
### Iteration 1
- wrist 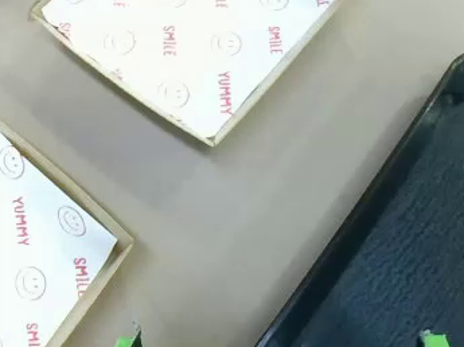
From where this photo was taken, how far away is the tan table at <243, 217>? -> 25.0cm.
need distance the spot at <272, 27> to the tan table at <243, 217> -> 11.3cm.
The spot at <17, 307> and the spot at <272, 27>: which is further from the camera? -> The spot at <272, 27>.

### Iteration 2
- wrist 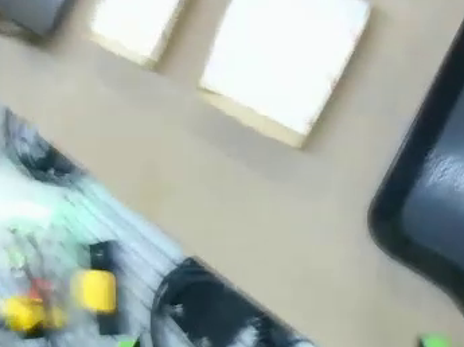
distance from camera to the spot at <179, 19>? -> 51.9cm.
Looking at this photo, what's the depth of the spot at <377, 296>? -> 37.8cm.
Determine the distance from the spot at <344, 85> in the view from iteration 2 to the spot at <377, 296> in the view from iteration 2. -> 18.2cm.

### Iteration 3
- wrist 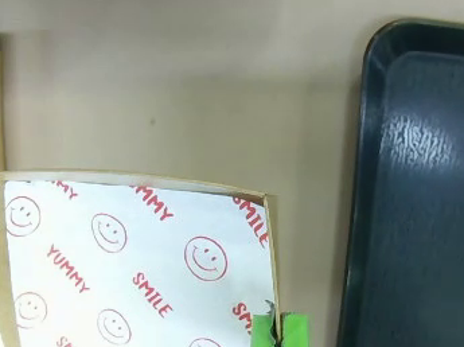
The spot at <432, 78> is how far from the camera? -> 31.3cm.
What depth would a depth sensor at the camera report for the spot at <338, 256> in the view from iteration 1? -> 23.8cm.

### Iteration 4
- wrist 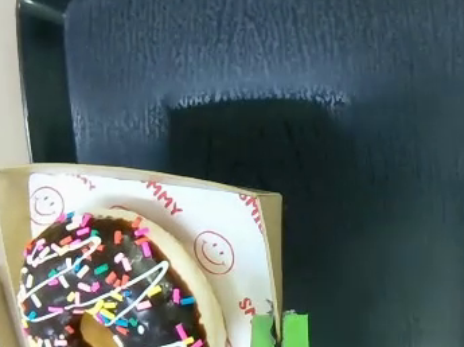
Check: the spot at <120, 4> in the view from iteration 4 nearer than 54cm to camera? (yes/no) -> Yes.
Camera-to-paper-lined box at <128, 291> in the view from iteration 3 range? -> 16.0cm.
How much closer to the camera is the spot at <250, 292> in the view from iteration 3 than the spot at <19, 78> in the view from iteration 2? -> 52.6cm.
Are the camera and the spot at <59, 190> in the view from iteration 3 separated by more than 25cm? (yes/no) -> No.
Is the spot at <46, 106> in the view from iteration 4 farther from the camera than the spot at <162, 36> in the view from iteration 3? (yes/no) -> No.
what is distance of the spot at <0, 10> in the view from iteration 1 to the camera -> 27.6cm.
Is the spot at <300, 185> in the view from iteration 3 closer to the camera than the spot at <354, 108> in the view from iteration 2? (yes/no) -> Yes.
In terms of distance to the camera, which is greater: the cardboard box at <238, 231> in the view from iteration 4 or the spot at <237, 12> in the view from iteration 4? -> The spot at <237, 12> in the view from iteration 4.
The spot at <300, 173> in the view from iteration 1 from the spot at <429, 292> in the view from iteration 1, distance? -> 9.6cm.
